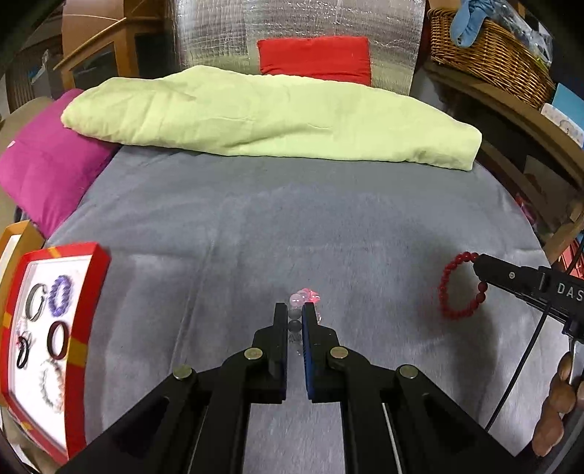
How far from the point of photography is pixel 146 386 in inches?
5.15

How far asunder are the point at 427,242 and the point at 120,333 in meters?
0.353

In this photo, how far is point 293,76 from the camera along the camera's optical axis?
515mm

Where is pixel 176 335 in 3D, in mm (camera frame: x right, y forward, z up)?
(-101, 166, -85)

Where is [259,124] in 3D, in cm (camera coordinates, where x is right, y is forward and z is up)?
(-5.0, 32.8, 17.9)

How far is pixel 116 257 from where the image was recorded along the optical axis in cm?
21.6

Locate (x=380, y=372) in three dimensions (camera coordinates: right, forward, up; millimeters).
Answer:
(34, 70, -51)

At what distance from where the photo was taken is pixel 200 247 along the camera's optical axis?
232 mm

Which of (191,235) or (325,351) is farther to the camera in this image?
(191,235)

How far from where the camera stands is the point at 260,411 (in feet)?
0.424

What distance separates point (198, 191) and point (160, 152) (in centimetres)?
17.8

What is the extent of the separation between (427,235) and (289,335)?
0.737 ft

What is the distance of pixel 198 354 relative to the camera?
157 mm

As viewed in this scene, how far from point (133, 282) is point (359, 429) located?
244 millimetres

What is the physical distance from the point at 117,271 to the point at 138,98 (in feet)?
0.993

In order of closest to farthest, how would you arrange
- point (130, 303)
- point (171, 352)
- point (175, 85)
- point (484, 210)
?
point (171, 352), point (130, 303), point (484, 210), point (175, 85)

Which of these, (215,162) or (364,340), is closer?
(364,340)

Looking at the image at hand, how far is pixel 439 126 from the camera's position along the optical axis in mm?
340

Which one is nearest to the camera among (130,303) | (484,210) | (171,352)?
(171,352)

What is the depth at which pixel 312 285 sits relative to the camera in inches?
8.00

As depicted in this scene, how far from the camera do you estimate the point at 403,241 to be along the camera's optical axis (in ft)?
0.791

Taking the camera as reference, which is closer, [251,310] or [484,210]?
[251,310]

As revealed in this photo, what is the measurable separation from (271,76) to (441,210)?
56.5 centimetres
